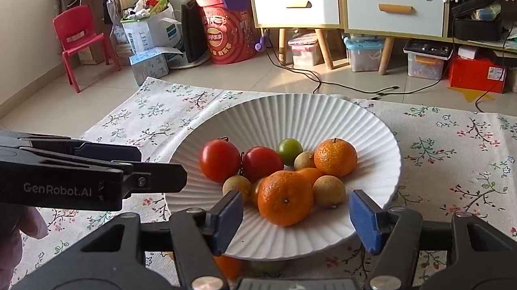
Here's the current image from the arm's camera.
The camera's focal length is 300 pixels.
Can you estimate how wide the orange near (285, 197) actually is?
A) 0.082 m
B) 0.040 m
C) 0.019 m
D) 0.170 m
B
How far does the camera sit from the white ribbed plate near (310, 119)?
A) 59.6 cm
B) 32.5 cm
B
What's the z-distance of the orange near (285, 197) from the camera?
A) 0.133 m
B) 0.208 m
B
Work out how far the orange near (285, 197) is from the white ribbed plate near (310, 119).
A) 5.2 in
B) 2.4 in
A
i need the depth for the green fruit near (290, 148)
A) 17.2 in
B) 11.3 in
B
